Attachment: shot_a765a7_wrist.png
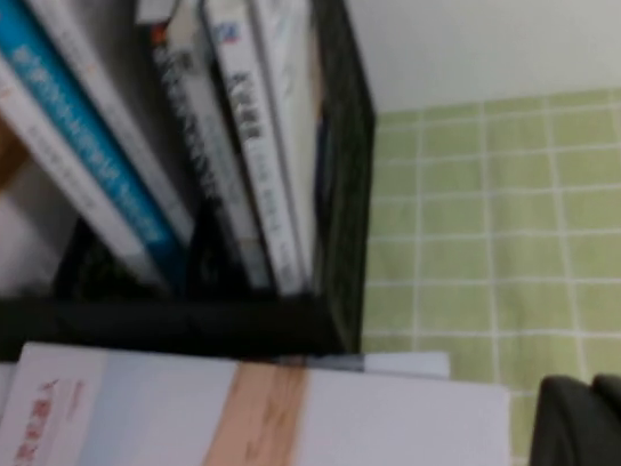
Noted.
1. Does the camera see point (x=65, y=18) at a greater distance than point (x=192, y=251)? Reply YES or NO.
NO.
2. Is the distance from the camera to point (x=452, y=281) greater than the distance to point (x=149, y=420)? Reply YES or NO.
YES.
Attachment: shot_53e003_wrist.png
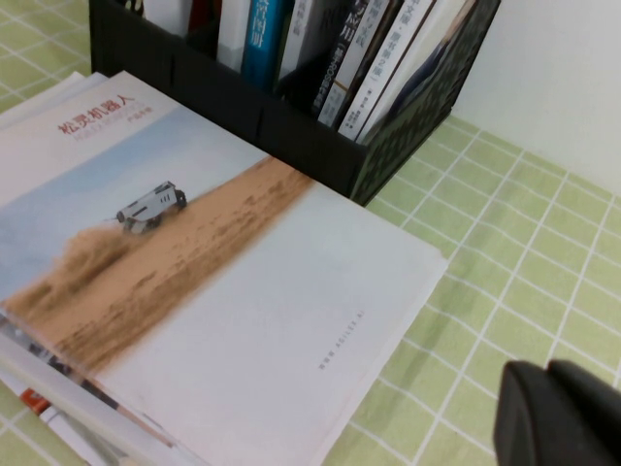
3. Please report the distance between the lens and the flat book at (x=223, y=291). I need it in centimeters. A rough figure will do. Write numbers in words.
Thirty-five centimetres.
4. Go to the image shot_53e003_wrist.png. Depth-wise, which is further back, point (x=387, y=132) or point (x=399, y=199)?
Point (x=399, y=199).
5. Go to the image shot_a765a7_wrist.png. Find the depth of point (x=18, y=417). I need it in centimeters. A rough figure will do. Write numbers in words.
Forty-two centimetres.
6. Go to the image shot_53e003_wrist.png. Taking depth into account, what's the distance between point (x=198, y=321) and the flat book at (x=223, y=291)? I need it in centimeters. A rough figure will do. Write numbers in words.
Three centimetres.
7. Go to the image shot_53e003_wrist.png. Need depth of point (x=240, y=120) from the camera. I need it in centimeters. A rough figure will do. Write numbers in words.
Forty-four centimetres.
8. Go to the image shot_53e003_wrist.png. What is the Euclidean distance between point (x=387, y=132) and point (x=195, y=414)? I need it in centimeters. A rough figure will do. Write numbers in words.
Twenty-four centimetres.
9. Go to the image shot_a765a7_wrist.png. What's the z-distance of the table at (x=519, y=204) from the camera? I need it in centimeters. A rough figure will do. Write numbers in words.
Fifty centimetres.
